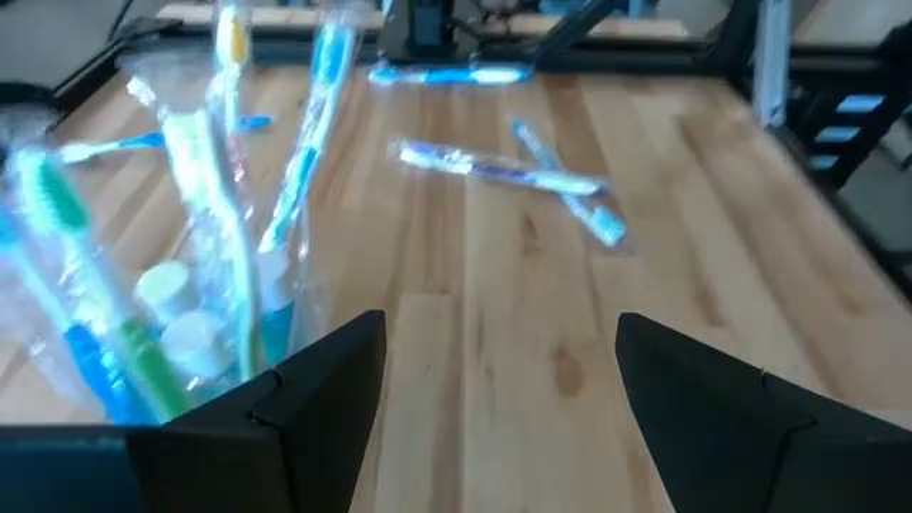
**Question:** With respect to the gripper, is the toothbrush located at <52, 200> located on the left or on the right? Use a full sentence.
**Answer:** To center on the toothbrush located at <52, 200>, the arm must translate left.

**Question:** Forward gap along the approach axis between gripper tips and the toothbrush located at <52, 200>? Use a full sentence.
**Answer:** In the gripper's forward direction, the gap from the tips to the toothbrush located at <52, 200> measures 4.9 cm.

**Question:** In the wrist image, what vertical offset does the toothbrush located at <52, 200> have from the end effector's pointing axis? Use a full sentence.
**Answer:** Looking through the wrist camera, the vertical separation between the gripper's forward line and the toothbrush located at <52, 200> is 2.3 cm up.

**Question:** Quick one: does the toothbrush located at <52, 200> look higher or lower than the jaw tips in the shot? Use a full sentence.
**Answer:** The toothbrush located at <52, 200> is higher in the shot.

